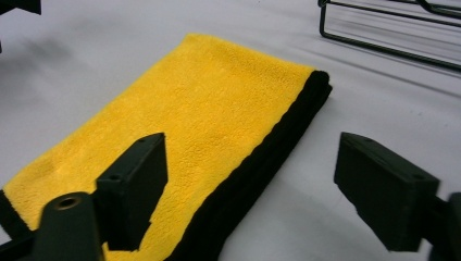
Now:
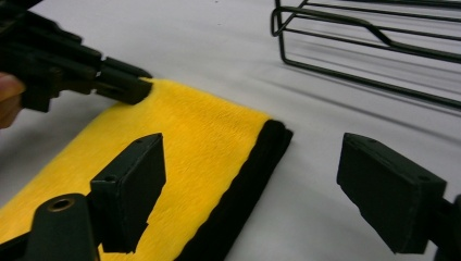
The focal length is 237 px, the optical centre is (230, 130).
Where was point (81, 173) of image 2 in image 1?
[139, 110]
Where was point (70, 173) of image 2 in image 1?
[130, 110]
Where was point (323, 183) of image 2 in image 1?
[358, 129]
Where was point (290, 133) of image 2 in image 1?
[330, 87]
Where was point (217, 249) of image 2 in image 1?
[266, 172]
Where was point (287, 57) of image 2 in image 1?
[325, 30]
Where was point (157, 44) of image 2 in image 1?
[200, 15]
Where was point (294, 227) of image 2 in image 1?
[332, 161]
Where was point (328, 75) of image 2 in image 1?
[363, 47]
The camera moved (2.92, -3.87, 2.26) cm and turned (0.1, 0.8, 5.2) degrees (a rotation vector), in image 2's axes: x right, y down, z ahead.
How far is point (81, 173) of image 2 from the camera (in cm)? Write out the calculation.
Match in image 1: (139, 110)
Lens distortion: small
Corrected for the turn = (139, 110) rotated by (-0.1, -0.8, -5.2) degrees = (134, 119)
Disparity in y = 119 - 173 = -54 px
Pixels from centre = 119 - 130 = -11 px
Depth = (focal length × move down - pixels from centre × move ahead) / disparity = (237 × (-3.87) - (-11) × 2.26) / (-54) = (-917.19 - (-24.86)) / (-54) = -892.33 / (-54) = 16.5 cm
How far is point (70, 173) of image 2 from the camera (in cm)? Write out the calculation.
Match in image 1: (130, 110)
Lens distortion: small
Corrected for the turn = (130, 110) rotated by (-0.1, -0.8, -5.2) degrees = (125, 120)
Disparity in x = 125 - 70 = 55 px
Pixels from centre = 125 - 230 = -105 px
Depth = (focal length × move right - pixels from centre × move ahead) / disparity = (237 × 2.92 - (-105) × 2.26) / 55 = (692.04 - (-237.3)) / 55 = 929.34 / 55 = 16.9 cm
